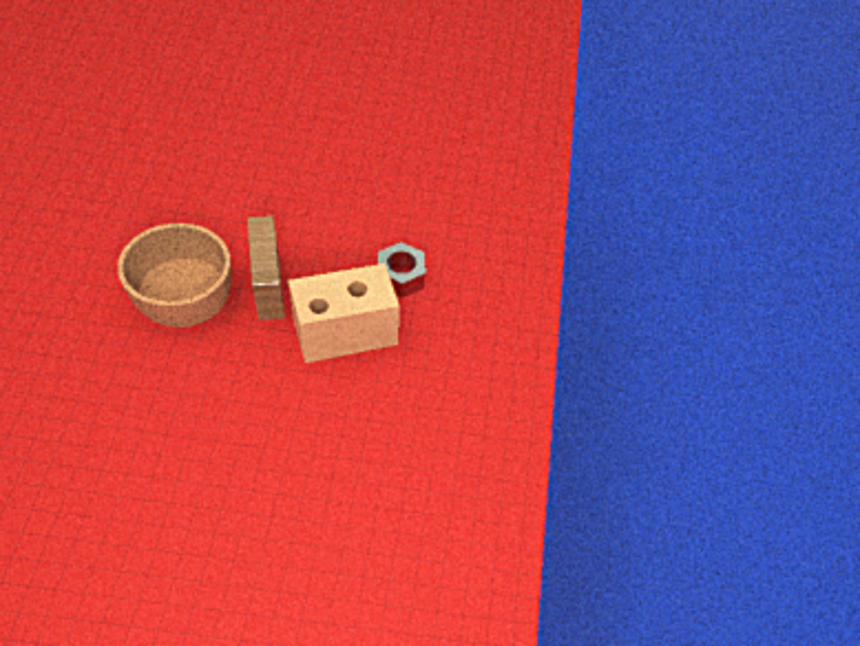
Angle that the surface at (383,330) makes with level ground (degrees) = 90
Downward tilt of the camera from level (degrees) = 53
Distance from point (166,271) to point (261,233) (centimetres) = 9.1
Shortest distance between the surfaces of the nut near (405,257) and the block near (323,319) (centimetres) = 1.2
